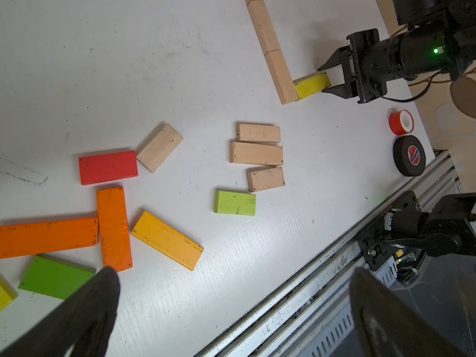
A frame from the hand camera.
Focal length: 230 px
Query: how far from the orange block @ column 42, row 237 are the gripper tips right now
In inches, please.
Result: 9.8
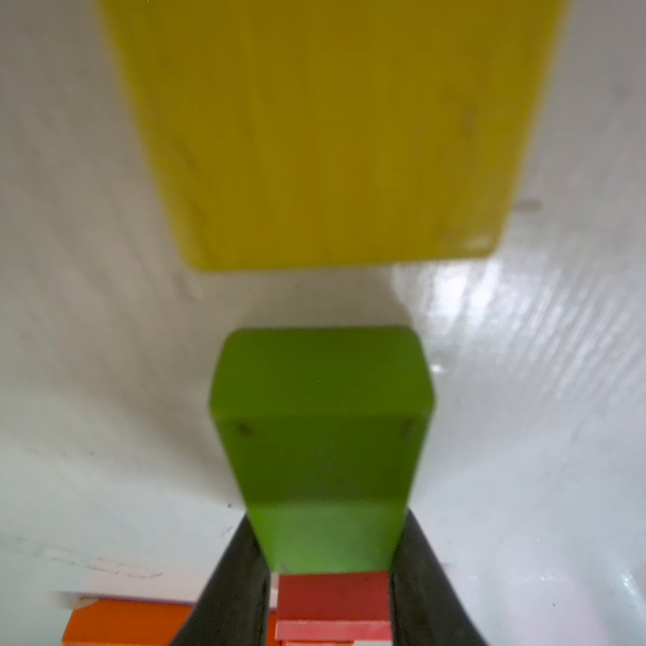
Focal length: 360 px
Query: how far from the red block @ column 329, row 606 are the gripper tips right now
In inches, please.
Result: 1.9
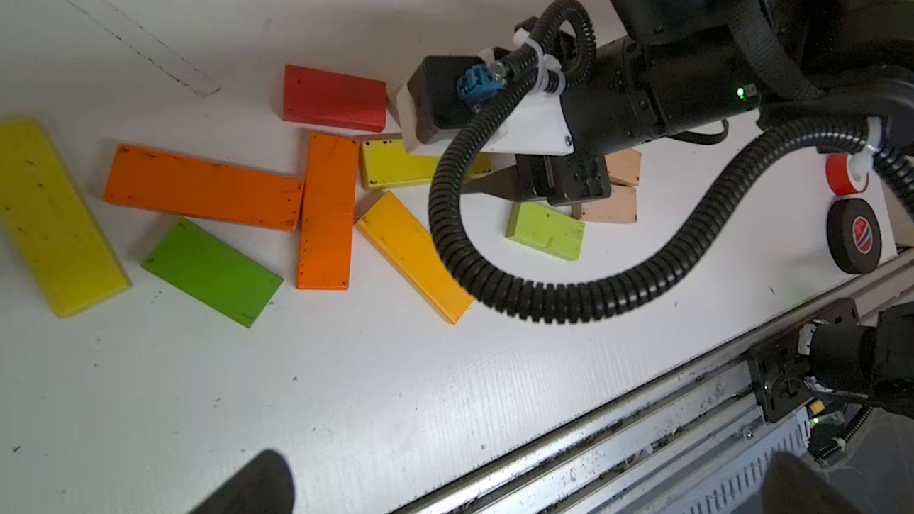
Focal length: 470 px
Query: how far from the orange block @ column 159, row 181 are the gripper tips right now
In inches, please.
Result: 10.0
